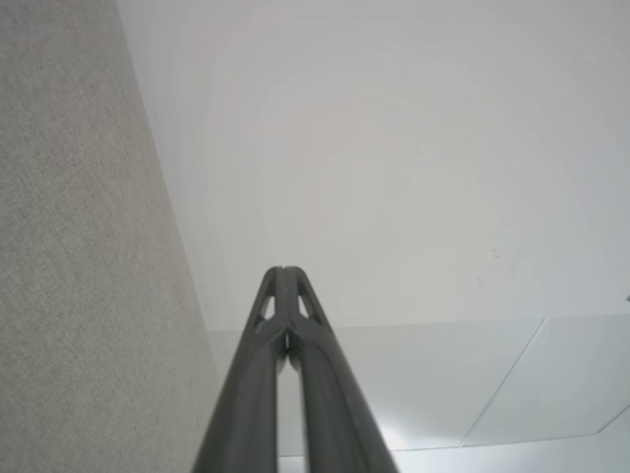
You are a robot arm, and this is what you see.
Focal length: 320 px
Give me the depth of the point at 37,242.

0.168 m

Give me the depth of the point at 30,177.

0.163 m

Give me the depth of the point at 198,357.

0.517 m

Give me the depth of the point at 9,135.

0.150 m

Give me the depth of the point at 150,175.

0.338 m

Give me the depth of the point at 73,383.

0.196 m

